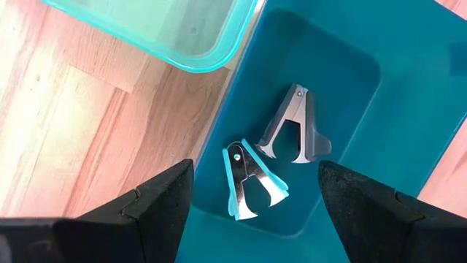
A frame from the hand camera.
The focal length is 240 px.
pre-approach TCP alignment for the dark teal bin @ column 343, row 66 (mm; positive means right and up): +74, +42
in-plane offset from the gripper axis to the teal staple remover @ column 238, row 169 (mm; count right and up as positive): -8, -28
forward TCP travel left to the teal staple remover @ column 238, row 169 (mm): 57
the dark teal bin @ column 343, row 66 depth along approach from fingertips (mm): 94
